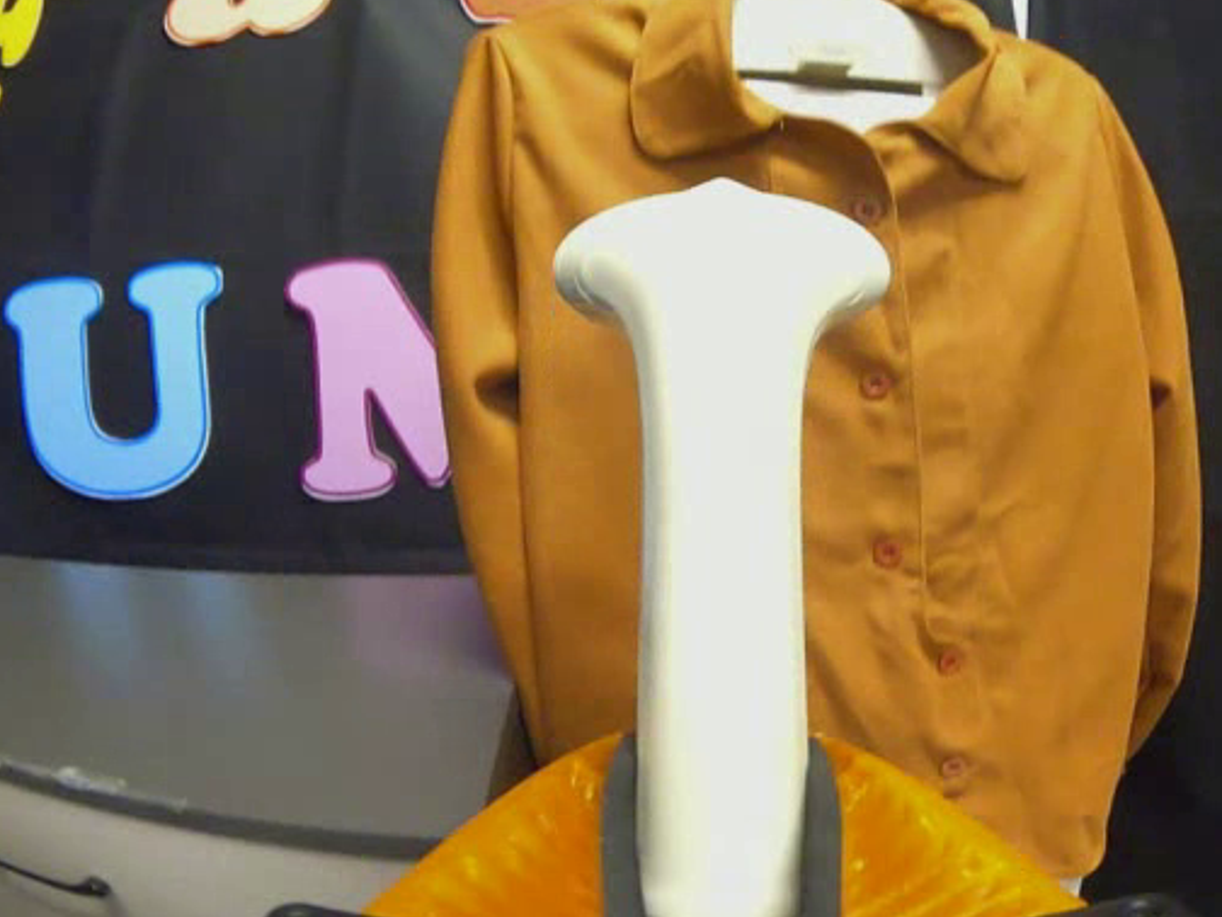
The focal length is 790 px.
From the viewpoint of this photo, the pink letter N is 0.866 meters away.
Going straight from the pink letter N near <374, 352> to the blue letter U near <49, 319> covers 0.456 meters.
